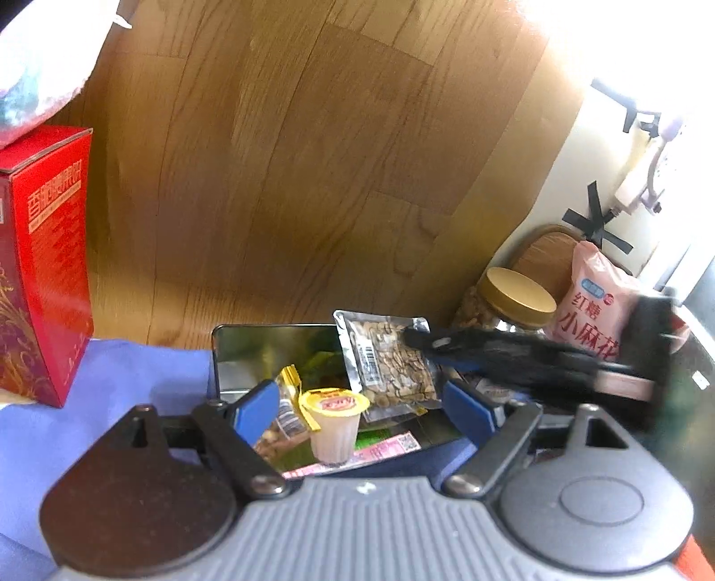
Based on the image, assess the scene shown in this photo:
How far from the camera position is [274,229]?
27.3cm

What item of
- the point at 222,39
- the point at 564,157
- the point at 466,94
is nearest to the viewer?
the point at 222,39

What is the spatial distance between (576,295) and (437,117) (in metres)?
0.281

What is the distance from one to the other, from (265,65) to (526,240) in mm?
320

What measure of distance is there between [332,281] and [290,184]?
10.9 centimetres

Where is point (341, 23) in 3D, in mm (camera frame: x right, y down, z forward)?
(-18, -197, 169)

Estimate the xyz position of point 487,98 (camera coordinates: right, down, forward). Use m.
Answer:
(0.101, -0.174, 0.224)

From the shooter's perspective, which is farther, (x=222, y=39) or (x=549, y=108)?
(x=549, y=108)

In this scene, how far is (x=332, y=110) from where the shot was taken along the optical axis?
0.707ft

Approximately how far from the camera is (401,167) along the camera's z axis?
0.848 feet

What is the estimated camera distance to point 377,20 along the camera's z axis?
0.558ft

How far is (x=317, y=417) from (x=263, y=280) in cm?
15.9

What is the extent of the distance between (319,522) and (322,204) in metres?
0.254

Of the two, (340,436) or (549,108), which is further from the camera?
(549,108)

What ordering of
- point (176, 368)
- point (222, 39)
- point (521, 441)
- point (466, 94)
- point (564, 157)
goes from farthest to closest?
point (564, 157), point (176, 368), point (466, 94), point (222, 39), point (521, 441)

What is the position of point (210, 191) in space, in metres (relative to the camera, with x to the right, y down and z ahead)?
(-0.125, -0.092, 0.234)

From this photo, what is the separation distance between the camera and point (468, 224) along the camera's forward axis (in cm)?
31.3

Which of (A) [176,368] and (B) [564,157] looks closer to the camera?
(A) [176,368]

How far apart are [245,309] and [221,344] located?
105 mm

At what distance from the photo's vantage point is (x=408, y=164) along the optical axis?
258 millimetres

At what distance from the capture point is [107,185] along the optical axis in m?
0.197

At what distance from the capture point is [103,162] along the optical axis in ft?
0.606

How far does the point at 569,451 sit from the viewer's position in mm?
64
